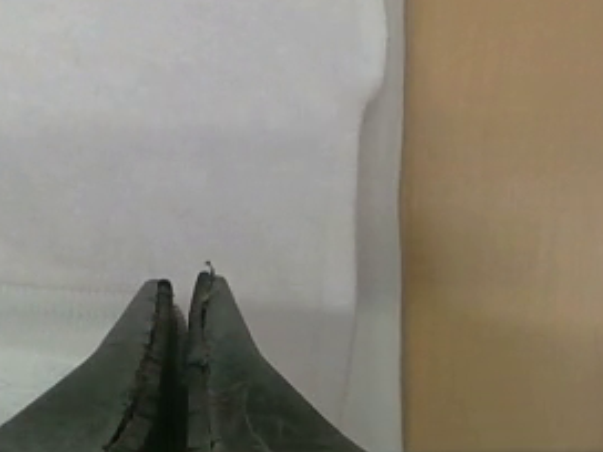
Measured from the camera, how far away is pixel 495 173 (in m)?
0.266

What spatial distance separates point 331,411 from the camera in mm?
270

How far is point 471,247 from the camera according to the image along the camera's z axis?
26.7 centimetres

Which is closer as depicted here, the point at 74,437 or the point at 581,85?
the point at 74,437

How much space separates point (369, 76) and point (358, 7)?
23 mm

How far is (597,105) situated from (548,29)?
2.7cm

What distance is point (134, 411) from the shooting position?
0.089m

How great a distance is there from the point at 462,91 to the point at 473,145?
0.017 m

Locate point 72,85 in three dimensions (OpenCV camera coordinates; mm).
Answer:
(-79, -48, 294)

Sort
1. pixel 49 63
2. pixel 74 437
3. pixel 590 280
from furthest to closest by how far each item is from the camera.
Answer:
pixel 49 63 > pixel 590 280 > pixel 74 437

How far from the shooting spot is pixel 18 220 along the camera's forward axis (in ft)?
0.963

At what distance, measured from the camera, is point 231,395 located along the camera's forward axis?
0.093m

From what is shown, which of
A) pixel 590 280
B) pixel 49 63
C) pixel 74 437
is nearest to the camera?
pixel 74 437

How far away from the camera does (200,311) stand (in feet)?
0.408

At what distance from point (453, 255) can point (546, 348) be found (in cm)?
3.7

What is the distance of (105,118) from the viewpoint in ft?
0.953

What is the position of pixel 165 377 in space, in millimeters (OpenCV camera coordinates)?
(-16, 17, 101)

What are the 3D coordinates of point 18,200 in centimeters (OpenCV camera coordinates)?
(-9.7, -0.9, 29.4)

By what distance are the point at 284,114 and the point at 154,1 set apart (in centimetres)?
6.1

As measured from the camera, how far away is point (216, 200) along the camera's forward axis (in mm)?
281

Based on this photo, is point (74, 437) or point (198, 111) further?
point (198, 111)

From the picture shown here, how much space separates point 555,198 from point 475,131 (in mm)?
30
